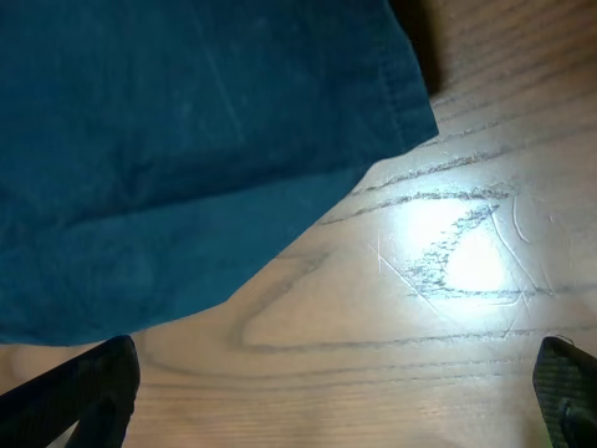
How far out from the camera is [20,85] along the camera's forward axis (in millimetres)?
211

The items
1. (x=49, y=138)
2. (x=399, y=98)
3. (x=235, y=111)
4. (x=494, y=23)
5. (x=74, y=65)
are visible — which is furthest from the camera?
(x=49, y=138)

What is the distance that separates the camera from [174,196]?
205mm

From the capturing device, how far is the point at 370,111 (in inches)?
6.11

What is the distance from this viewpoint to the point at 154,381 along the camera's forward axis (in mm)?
330

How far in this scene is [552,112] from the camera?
134 mm

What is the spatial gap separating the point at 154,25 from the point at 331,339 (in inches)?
7.00

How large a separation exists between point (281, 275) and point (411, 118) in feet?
0.365

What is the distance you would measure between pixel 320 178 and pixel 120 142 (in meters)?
0.103

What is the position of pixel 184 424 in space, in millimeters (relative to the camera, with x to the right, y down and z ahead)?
(-95, 169, 348)

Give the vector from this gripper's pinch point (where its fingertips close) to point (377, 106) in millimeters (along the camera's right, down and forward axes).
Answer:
(22, -80, 59)

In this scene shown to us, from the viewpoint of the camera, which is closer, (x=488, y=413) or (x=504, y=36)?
(x=504, y=36)

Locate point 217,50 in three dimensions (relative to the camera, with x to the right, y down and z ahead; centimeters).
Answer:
(-3.3, -7.0, 16.6)

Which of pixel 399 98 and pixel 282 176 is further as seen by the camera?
pixel 282 176

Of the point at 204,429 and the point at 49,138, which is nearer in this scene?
the point at 49,138

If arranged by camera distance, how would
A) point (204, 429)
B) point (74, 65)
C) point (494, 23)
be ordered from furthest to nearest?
1. point (204, 429)
2. point (74, 65)
3. point (494, 23)

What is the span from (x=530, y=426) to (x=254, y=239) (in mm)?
179

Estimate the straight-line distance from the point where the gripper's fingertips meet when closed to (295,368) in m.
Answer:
0.172

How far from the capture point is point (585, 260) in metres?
0.154

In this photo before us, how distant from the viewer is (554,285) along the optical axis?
16.4cm

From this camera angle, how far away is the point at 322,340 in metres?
0.234

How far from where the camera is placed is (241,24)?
157 millimetres

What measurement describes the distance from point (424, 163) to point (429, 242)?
0.037 meters

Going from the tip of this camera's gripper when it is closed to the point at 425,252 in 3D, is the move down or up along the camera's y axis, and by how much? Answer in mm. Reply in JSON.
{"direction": "up", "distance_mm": 22}

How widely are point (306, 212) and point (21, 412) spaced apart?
135 mm

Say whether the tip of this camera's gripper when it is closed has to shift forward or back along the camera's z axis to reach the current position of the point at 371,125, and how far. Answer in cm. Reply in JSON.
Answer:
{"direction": "forward", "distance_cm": 6.3}

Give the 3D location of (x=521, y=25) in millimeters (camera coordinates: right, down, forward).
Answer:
(74, -66, 126)
